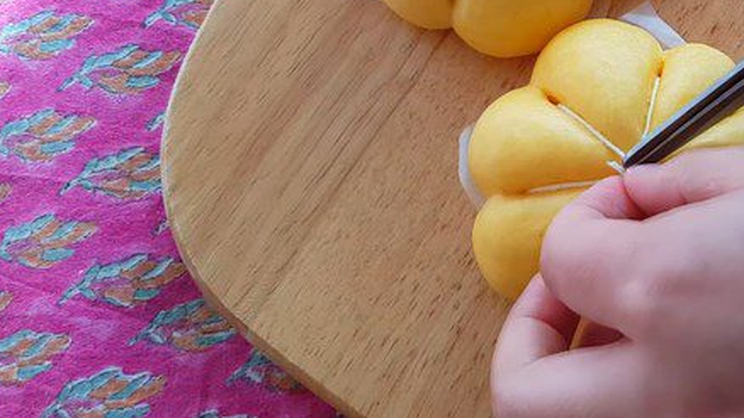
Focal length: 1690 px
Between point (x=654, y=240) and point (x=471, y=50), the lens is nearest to point (x=654, y=240).
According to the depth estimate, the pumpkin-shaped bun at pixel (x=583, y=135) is 48.0 cm from the camera.
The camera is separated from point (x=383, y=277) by 50.0 cm.
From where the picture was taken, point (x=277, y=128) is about 52.0 cm away.
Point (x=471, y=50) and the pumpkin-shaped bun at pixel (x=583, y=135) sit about 6.8 cm from each other.
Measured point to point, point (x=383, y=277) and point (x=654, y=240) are 14.1 cm apart.
